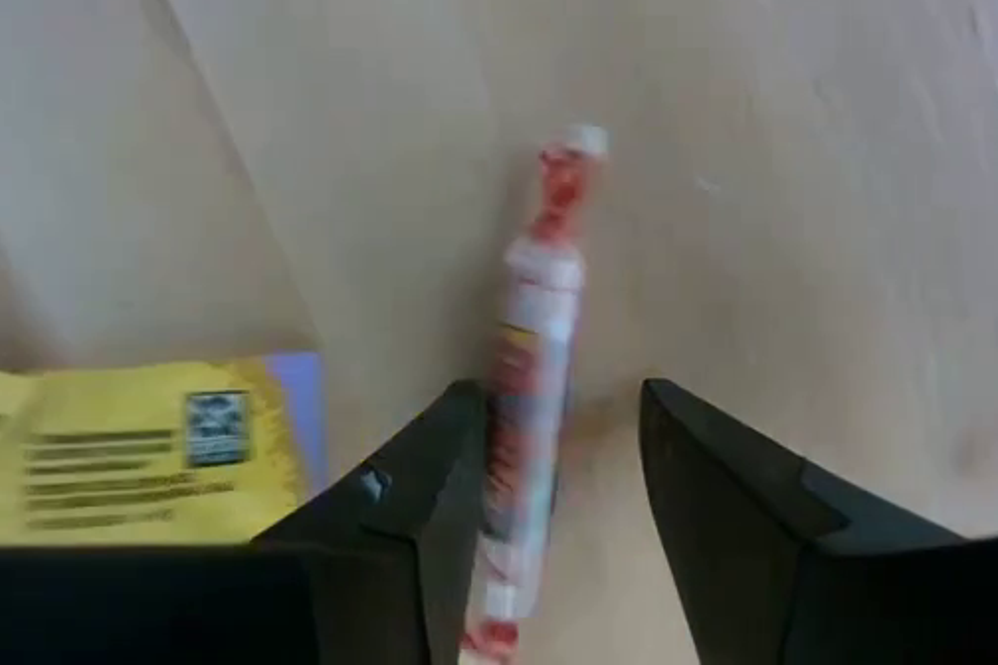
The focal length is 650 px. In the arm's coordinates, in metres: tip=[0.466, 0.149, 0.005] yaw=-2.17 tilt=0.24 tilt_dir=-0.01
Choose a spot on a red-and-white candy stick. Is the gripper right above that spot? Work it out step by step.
Red-and-white candy stick: pixel (529, 349)
Going straight down, the gripper lands at: (579, 408)
Gap right in the picture: about -0.008 m
Gap up in the picture: about 0.013 m
Picture right, in the arm's axes = (cos(yaw), sin(yaw)) = (cos(-2.17), sin(-2.17)) = (-0.564, -0.826)
Picture up, in the arm's axes = (-sin(yaw), cos(yaw)) = (0.826, -0.564)
Move = gap right * picture right + gap up * picture up = -0.008 * (-0.564, -0.826) + 0.013 * (0.826, -0.564) = (0.015, -0.001) m
Target = tip + move = (0.466, 0.149) + (0.015, -0.001) = (0.481, 0.148) m
Distance to move = sqrt(0.015^2 + (-0.001)^2) = 0.015 m
Lined up (within 0.02 m)? 0.015 < 0.02, so yes
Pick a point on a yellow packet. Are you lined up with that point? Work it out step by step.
Yellow packet: pixel (111, 472)
Going straight down, the gripper lands at: (579, 408)
Gap right in the picture: about -0.071 m
Gap up in the picture: about -0.006 m
Picture right, in the arm's axes = (cos(yaw), sin(yaw)) = (cos(-2.17), sin(-2.17)) = (-0.564, -0.826)
Picture up, in the arm's axes = (-sin(yaw), cos(yaw)) = (0.826, -0.564)
Move = gap right * picture right + gap up * picture up = -0.071 * (-0.564, -0.826) + (-0.006) * (0.826, -0.564) = (0.035, 0.062) m
Target = tip + move = (0.466, 0.149) + (0.035, 0.062) = (0.501, 0.211) m
Distance to move = sqrt(0.035^2 + 0.062^2) = 0.071 m
Lined up (within 0.02 m)? 0.071 >= 0.02, so no
